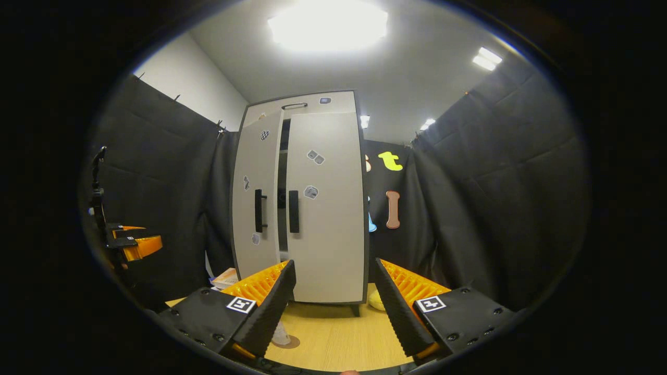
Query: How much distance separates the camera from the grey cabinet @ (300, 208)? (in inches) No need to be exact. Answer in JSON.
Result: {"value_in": 20}
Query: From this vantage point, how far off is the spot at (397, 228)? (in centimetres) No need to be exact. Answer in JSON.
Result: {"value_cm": 113}
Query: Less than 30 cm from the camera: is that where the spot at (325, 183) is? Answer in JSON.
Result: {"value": false}
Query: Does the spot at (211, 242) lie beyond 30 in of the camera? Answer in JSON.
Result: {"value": true}
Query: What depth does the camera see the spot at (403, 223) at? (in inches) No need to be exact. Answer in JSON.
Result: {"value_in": 45}
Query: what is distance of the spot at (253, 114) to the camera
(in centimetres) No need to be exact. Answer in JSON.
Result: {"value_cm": 62}
